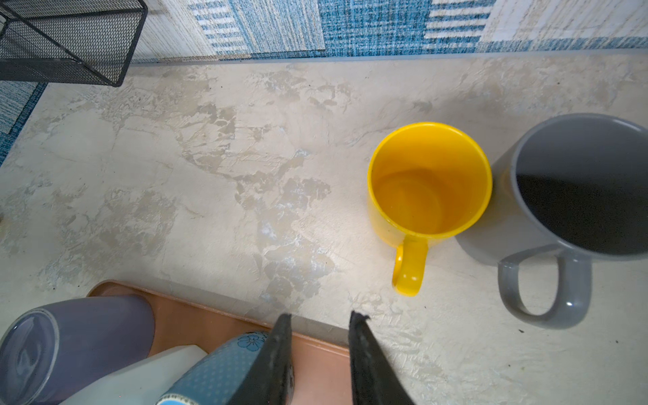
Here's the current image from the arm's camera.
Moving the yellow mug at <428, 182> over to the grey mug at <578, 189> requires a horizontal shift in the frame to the right.
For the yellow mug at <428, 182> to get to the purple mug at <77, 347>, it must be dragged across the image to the left.
